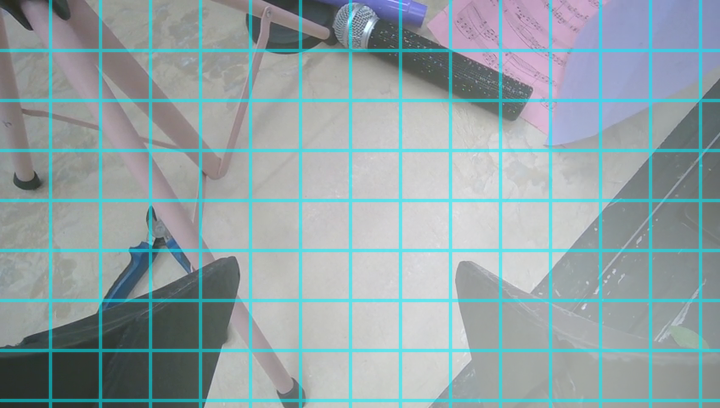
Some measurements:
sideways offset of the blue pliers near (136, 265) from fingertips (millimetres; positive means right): -207
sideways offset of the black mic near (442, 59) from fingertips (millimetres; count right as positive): 91
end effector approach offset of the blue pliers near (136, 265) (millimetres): 106
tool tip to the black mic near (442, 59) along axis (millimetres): 296
